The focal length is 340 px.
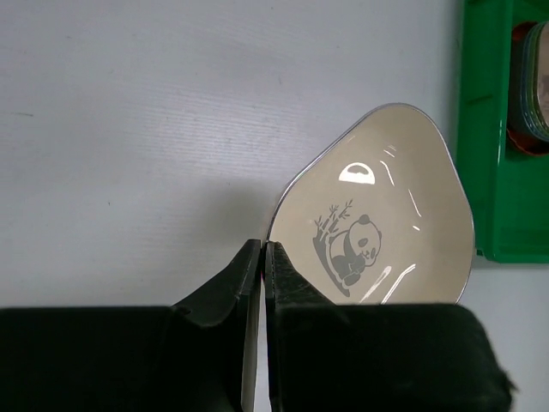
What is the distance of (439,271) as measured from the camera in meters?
0.224

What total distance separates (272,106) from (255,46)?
0.055 m

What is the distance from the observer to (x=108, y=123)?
25.1 cm

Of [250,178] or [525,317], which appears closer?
[250,178]

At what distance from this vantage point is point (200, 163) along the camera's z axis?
280mm

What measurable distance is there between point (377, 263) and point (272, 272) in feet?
0.419

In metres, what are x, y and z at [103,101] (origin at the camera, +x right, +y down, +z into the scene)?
(-0.130, -0.082, 0.250)

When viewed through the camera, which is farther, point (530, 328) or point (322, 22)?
point (530, 328)

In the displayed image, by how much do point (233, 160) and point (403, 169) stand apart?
0.143 meters

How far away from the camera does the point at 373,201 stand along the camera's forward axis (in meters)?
0.209

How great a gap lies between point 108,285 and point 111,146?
105 mm

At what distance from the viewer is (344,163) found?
0.643 ft

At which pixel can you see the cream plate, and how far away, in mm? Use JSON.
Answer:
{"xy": [377, 214], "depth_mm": 211}

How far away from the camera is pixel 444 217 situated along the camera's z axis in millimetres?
224

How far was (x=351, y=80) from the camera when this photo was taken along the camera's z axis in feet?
1.122

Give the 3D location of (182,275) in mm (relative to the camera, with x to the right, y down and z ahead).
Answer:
(-78, 53, 275)

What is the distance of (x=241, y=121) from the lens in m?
0.295
